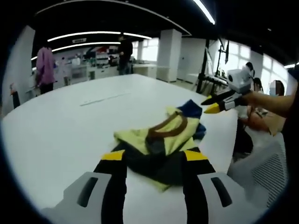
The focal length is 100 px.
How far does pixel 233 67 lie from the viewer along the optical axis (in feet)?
9.723

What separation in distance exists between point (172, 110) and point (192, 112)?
74 millimetres

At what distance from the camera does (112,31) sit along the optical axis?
134.95 inches

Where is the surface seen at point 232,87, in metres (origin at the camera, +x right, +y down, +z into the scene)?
(0.252, -0.070, 0.237)

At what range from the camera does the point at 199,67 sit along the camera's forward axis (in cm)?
413.1

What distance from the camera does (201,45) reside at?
3.724 metres

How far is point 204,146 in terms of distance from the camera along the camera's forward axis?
241 millimetres

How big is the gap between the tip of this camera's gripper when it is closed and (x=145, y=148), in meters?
0.099

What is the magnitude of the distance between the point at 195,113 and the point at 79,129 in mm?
398

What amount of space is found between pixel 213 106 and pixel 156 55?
17.415 feet

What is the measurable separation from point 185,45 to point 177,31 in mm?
983

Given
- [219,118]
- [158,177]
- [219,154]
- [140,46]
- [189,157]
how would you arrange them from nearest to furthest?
[189,157] → [158,177] → [219,154] → [219,118] → [140,46]

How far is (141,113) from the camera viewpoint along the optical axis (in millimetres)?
374

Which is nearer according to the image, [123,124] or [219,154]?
[219,154]

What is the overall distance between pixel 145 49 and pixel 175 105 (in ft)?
19.261

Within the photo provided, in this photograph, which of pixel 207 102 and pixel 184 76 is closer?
pixel 207 102

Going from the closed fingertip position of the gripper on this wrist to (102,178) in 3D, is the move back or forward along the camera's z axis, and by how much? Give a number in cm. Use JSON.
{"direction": "back", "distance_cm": 7.0}

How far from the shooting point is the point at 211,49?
11.581ft

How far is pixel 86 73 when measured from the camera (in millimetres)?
1700

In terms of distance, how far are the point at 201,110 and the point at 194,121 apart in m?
0.072

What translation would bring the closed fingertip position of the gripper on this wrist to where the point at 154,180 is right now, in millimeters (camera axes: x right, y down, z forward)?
(5, 85, 30)

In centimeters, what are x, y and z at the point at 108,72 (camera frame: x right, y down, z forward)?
(-107.2, -89.6, 206.3)

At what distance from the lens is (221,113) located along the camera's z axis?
0.436 meters

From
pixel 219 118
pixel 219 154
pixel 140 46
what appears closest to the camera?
pixel 219 154

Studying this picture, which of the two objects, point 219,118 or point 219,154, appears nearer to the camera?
point 219,154

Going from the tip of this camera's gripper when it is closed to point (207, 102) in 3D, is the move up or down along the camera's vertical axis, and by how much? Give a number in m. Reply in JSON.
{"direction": "up", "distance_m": 0.076}

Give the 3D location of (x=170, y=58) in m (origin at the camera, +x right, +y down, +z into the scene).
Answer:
(0.753, -2.305, 3.955)
